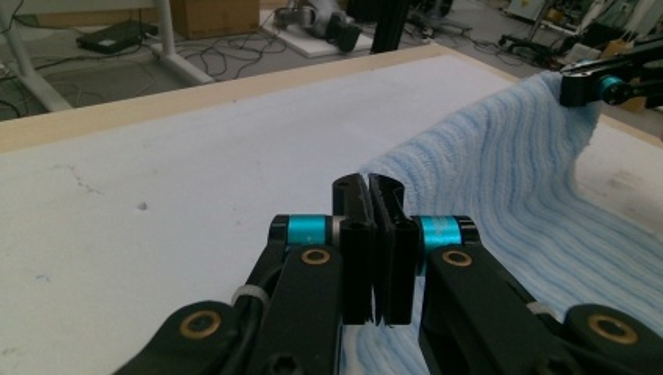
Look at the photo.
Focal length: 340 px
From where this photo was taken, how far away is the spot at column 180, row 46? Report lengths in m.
Estimated at 2.0 m.
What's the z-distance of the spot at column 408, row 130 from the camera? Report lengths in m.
0.3 m or so.
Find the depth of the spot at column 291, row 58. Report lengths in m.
Close to 2.1 m.
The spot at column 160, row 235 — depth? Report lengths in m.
Roughly 0.2 m.
